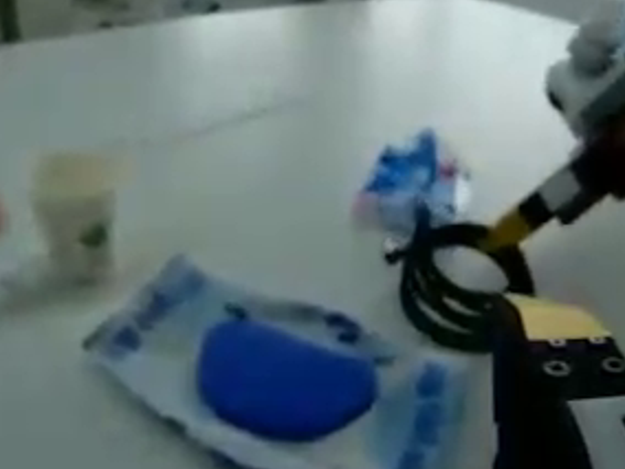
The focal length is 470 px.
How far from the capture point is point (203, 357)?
0.891ft

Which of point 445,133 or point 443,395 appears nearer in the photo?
point 443,395

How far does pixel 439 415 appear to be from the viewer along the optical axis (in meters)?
0.236

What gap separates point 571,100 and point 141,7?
2759mm

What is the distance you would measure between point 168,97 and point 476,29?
102.8cm

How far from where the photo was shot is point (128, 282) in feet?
1.082

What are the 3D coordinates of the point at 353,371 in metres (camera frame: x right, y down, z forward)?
(0.026, 0.083, 0.273)

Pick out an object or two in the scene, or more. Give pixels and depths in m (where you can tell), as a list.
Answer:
- blue tissue pack (412,181): 0.443 m
- cable coil (458,274)
- table (234,108): 0.609 m
- paper cup (78,212): 0.281 m

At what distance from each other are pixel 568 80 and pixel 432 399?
0.246m

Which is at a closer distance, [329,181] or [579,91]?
[579,91]

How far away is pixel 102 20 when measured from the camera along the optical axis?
2.591 meters

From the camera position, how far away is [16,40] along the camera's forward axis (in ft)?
7.800

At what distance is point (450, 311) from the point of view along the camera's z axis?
317mm

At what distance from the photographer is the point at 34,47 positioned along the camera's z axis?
784mm

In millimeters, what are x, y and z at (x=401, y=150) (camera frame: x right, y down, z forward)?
(101, -90, 516)

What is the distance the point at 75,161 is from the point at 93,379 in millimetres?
162

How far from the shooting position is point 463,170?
522mm
